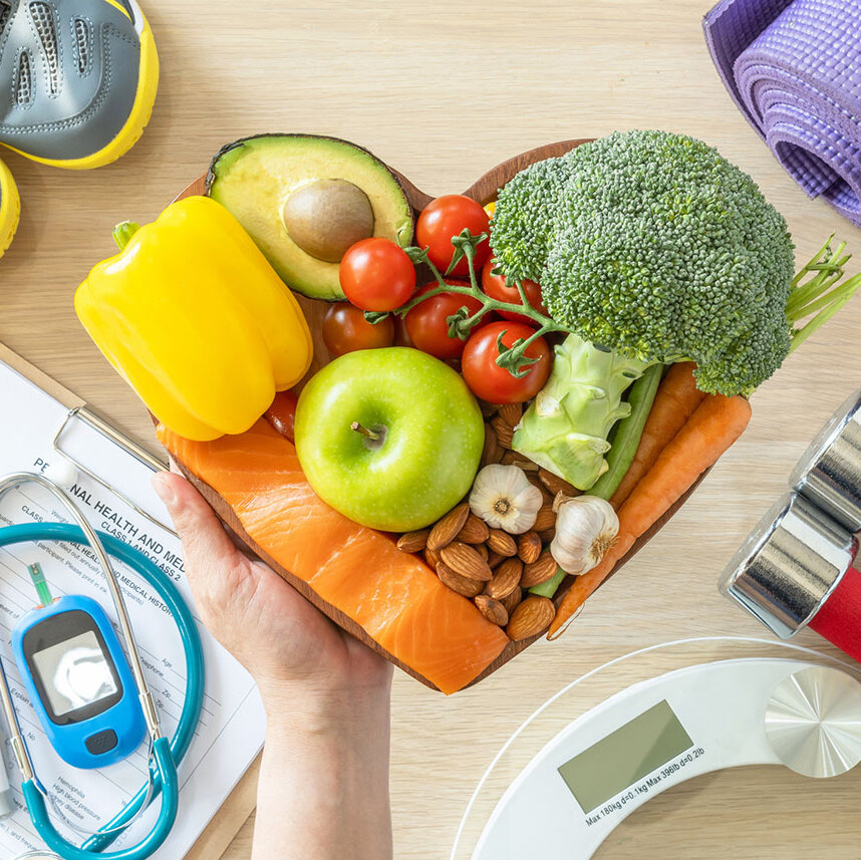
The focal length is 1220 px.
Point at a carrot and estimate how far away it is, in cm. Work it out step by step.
Location: (663, 487)
Edge pixels: (549, 637), (738, 396)
Apparent span = √((738 - 549)² + (637 - 396)²) = 306 px
True span ≈ 13.2 cm
Distance = focal length · true span / apparent span = 1220 · 13.2 / 306 = 52.6 cm
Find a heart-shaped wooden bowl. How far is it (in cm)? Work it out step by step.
Location: (321, 359)
Edge pixels: (361, 640), (490, 171)
Apparent span = √((490 - 361)² + (640 - 171)²) = 486 px
True span ≈ 21.3 cm
Distance = focal length · true span / apparent span = 1220 · 21.3 / 486 = 53.5 cm
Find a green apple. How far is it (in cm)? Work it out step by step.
Location: (388, 437)
Edge pixels: (302, 392), (471, 481)
Apparent span = √((471 - 302)² + (481 - 392)²) = 191 px
True span ≈ 8.0 cm
Distance = focal length · true span / apparent span = 1220 · 8.0 / 191 = 51.1 cm
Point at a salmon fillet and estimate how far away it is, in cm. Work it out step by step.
Location: (344, 558)
Edge pixels: (161, 425), (483, 669)
Apparent span = √((483 - 161)² + (669 - 425)²) = 404 px
True span ≈ 17.3 cm
Distance = focal length · true span / apparent span = 1220 · 17.3 / 404 = 52.2 cm
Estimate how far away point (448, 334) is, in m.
0.528
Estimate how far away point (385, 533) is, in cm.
53.9
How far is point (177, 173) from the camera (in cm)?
59.8
